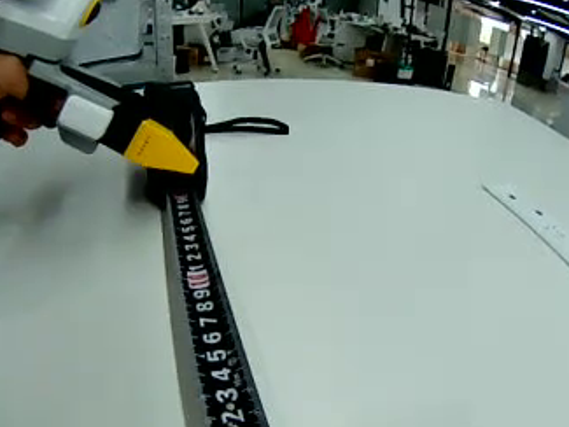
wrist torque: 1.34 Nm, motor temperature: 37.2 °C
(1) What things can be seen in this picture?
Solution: Tape measure, gripper, hand, white table, ruler-like strip, office chairs, desks
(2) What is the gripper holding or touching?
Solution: A black tape measure
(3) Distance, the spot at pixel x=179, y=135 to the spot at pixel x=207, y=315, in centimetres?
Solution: 14.3
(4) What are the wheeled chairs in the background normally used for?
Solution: Sitting at a desk
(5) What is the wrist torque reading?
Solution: 1.34 Nm
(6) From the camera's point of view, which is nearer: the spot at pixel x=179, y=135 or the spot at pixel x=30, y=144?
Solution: spot at pixel x=179, y=135
